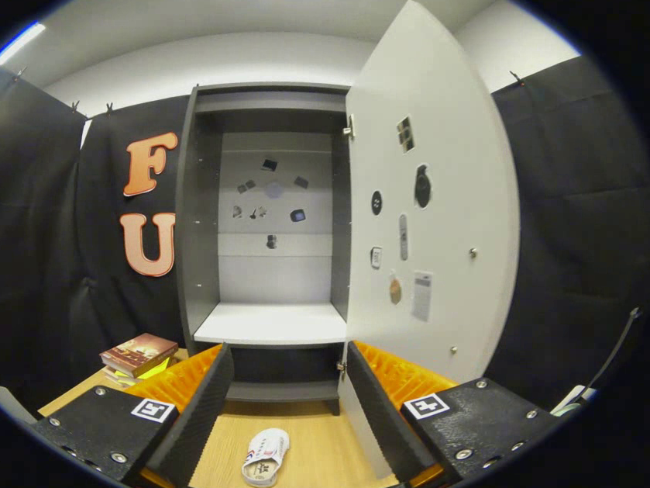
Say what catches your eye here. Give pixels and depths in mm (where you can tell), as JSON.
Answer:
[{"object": "wooden floor", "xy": [324, 448]}, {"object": "grey shoe cabinet", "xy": [198, 208], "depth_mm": 507}, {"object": "white shoe", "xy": [265, 456]}, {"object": "cable", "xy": [617, 348]}]

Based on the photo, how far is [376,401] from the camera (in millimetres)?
92

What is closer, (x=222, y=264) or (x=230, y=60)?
(x=222, y=264)

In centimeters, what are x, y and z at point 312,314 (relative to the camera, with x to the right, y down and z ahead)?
(-2.9, 20.9, 63.5)

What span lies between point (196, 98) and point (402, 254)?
0.514m

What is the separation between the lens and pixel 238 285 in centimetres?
70.2

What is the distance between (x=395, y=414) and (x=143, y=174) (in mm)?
1066

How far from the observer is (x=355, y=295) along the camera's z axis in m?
0.443

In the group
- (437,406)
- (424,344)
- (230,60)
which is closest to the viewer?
(437,406)

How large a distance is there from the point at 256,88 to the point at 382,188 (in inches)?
14.31

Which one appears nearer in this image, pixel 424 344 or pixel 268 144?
pixel 424 344

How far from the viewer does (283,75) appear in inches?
37.72

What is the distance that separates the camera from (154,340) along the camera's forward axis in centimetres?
62.4

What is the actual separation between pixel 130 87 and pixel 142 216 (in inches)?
37.10

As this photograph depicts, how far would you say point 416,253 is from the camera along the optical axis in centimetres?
26.6

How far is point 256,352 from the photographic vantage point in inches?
26.40

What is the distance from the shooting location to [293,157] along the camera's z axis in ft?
2.402

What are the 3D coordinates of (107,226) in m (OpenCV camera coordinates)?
(-0.841, -0.075, 0.720)
